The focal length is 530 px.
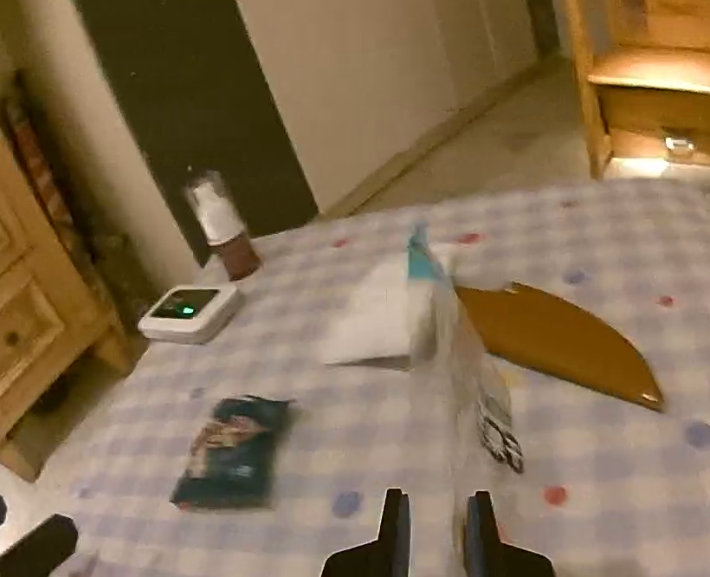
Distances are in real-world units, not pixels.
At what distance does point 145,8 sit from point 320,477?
1087 mm

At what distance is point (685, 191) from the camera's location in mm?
359

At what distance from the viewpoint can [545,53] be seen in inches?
89.67

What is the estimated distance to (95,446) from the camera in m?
0.338

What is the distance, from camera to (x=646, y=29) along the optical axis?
1.226 meters

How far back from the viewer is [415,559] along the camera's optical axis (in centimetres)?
19.1

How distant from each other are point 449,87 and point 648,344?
5.632 feet

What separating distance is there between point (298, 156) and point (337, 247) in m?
0.968

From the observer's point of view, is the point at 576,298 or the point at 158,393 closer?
the point at 576,298

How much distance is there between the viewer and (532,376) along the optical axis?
251 millimetres

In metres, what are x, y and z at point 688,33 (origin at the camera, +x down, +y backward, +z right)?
(-0.757, -1.148, 0.866)

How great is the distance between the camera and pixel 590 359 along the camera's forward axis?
237 millimetres

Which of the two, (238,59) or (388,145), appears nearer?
(238,59)

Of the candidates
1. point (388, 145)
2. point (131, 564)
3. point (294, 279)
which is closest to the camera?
point (131, 564)

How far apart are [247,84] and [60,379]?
3.071 ft

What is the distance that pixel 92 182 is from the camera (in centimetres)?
126.2

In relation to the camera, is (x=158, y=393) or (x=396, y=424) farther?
(x=158, y=393)

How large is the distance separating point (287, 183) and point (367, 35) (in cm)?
52.3

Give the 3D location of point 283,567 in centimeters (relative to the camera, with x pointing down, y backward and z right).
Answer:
(11.9, -20.9, -3.5)

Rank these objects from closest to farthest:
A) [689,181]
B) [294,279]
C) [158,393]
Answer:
[158,393], [294,279], [689,181]

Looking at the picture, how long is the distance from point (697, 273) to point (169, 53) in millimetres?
1091

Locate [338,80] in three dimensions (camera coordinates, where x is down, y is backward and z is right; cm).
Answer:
(-57.7, -140.4, -5.9)

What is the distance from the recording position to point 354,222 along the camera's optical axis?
470 millimetres
